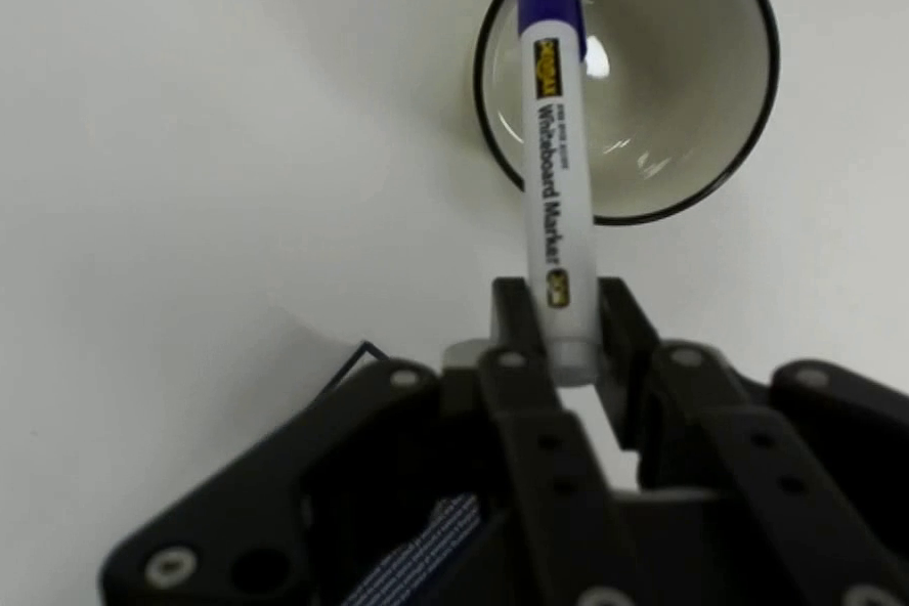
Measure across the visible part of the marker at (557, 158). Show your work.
True size ≈ 1.4 cm
Endpoints: (525, 160), (586, 157)
Size in the image = √((586 − 525)² + (160 − 157)²) = 61 px
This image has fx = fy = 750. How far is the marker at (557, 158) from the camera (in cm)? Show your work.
Distance = focal length × true size / size in the image = 750 × 1.4 / 61 = 17.2 cm
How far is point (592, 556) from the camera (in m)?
0.075
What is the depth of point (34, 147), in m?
0.321
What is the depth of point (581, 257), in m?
0.164
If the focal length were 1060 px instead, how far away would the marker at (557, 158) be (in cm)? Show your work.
Distance = focal length × true size / size in the image = 1060 × 1.4 / 61 = 24.3 cm
